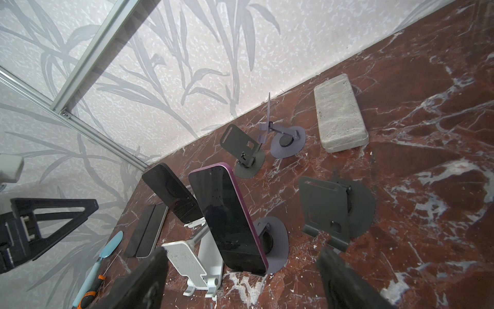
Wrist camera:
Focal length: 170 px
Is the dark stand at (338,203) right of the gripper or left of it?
right
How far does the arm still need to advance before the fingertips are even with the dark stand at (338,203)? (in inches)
3.7
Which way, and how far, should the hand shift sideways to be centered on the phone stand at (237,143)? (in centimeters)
1.1 left
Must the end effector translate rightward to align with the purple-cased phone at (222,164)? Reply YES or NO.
NO
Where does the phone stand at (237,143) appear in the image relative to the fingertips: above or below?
above
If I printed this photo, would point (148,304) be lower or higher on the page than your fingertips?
lower
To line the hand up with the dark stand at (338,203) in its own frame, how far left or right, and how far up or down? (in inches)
4.3 right / 1.8 down
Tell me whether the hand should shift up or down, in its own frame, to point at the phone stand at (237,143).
down
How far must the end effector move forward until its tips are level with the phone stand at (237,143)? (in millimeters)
282
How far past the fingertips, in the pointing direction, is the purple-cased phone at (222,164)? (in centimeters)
11.1
